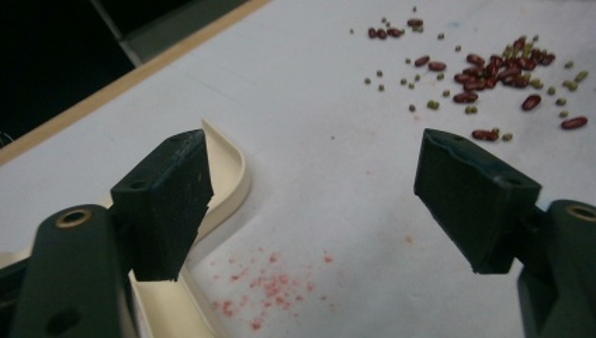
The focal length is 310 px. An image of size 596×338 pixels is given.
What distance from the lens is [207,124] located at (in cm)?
26.0

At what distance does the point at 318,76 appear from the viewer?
0.958 feet

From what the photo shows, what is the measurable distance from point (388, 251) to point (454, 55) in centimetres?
19.2

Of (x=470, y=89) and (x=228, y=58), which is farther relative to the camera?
(x=228, y=58)

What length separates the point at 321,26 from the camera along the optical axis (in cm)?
36.0

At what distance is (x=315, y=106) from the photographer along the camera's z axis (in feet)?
0.86

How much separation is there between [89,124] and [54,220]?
32.8 cm

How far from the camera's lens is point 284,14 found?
15.94 inches

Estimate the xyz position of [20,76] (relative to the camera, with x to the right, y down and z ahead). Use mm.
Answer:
(-1223, -407, 1334)

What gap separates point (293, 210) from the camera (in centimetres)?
19.9

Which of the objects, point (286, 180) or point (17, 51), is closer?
point (286, 180)

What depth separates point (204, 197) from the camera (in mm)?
106

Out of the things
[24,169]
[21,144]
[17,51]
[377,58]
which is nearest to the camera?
[377,58]

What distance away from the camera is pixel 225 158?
242mm

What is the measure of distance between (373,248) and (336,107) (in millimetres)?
129

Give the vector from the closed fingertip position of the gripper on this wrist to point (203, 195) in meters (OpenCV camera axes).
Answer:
(-0.037, 0.013, -0.003)

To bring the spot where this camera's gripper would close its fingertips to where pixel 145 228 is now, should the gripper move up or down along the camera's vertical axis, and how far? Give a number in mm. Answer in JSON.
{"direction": "down", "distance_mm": 19}

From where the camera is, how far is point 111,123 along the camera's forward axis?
330mm

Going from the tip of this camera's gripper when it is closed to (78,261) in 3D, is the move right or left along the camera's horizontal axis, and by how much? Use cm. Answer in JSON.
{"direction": "left", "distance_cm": 4.7}

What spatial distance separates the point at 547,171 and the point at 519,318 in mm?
89

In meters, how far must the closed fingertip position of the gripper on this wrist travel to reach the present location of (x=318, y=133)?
0.14

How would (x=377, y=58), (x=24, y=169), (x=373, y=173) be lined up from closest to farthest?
(x=373, y=173) → (x=377, y=58) → (x=24, y=169)

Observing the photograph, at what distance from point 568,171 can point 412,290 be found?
0.12m

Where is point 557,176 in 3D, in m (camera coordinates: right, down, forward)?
(0.146, 0.004, 0.171)

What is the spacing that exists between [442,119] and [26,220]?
346 millimetres

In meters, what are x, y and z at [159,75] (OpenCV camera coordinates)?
(-0.173, -0.117, 0.379)

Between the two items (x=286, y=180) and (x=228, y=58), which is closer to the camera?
(x=286, y=180)
